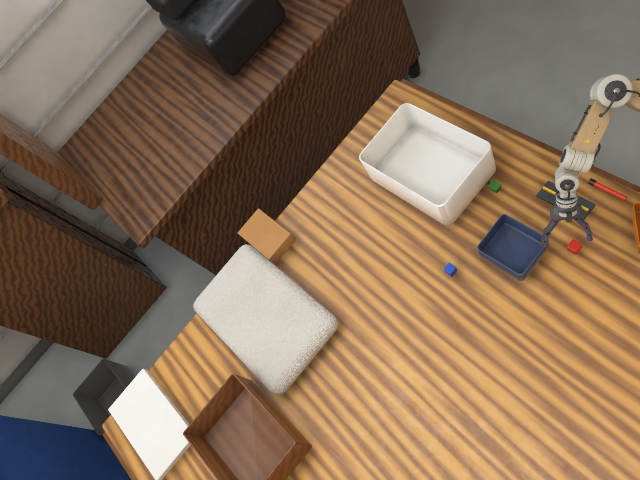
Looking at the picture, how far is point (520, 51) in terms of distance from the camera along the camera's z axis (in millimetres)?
3279

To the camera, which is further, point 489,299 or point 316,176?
point 316,176

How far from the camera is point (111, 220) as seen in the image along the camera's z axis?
3641 mm

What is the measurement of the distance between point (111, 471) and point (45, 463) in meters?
0.42

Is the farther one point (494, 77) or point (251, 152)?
point (494, 77)

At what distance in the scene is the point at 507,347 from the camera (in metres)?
1.79

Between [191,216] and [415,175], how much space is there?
4.033 feet

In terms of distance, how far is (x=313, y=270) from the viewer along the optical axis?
219.8 centimetres

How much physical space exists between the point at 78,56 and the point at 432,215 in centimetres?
213.3

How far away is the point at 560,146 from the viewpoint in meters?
2.94

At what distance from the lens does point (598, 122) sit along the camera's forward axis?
1.54 metres

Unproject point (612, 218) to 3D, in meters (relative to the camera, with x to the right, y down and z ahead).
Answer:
(0.971, -0.071, 1.830)

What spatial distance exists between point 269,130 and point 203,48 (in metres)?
0.52

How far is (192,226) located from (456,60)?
75.87 inches

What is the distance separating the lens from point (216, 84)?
9.323ft

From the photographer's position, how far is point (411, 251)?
2065 millimetres

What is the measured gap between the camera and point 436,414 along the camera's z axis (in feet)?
5.89

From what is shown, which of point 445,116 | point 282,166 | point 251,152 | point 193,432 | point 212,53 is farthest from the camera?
point 282,166

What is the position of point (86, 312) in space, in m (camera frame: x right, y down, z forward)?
(-1.374, 0.427, 3.245)

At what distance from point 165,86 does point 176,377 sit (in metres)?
1.61

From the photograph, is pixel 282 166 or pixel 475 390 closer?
pixel 475 390

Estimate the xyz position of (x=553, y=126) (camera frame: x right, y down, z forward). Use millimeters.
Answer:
(1271, -618, 3000)

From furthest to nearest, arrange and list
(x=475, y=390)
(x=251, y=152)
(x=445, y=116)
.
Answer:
1. (x=251, y=152)
2. (x=445, y=116)
3. (x=475, y=390)
